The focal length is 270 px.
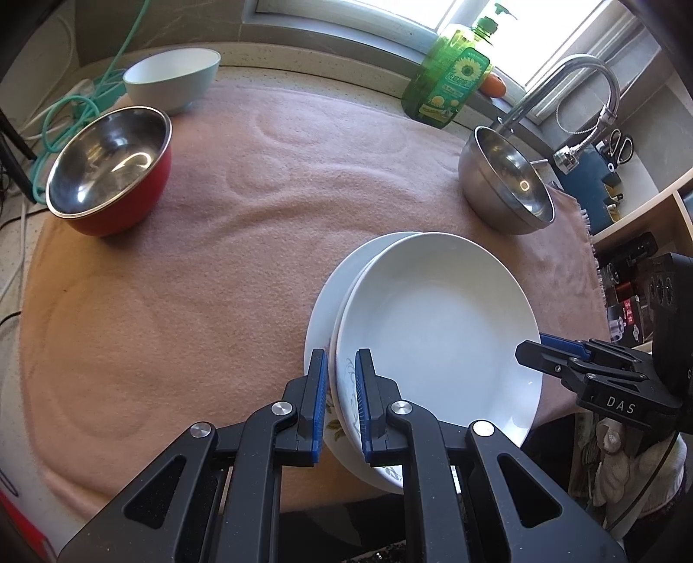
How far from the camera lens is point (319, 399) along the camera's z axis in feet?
0.279

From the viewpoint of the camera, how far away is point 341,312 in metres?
0.131

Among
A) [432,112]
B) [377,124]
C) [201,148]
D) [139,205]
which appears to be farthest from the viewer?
[432,112]

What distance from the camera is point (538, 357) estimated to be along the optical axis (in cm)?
15.0

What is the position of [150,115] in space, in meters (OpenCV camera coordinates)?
(-0.150, -0.134, 0.134)

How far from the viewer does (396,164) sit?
26.8 cm

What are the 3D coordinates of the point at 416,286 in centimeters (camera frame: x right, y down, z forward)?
(4.8, -0.1, 16.8)

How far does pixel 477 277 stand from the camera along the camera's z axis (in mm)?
181

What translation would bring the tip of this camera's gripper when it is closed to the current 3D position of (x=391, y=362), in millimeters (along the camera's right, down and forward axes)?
(30, 10, 22)

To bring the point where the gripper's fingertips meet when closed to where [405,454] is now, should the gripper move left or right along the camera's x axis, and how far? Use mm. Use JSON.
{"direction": "right", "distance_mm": 19}

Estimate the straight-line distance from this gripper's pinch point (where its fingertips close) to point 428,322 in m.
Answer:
0.068

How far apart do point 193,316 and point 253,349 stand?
0.153 ft

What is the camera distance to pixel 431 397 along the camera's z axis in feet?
0.508

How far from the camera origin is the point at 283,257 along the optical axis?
0.629 ft

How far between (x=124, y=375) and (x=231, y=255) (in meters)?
0.118

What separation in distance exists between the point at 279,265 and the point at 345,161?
133mm

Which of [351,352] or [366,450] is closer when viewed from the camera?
[366,450]

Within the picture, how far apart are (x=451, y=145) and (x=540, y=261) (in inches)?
8.63

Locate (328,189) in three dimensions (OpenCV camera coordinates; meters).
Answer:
(-0.012, -0.086, 0.223)

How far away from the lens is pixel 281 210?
203 millimetres

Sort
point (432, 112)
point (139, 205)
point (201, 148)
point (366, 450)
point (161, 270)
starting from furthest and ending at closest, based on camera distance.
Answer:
point (432, 112) > point (201, 148) > point (161, 270) > point (139, 205) > point (366, 450)

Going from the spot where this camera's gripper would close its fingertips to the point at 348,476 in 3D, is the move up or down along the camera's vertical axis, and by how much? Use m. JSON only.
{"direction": "down", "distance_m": 0.099}

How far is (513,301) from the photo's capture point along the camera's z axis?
18.1cm

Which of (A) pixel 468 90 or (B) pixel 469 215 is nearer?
(B) pixel 469 215

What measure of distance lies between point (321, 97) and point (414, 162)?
5.99 inches

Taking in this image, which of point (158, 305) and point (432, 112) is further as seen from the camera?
point (432, 112)

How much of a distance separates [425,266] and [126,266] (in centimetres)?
21.4
